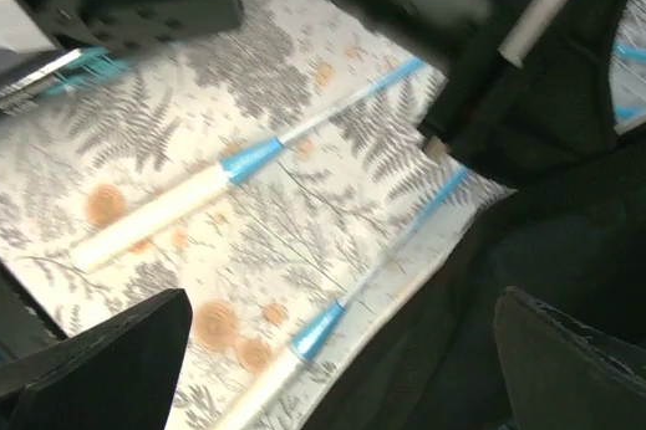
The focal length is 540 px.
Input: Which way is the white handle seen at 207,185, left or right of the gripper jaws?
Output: Left.
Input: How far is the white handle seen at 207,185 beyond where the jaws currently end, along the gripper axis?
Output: 23.0 cm.
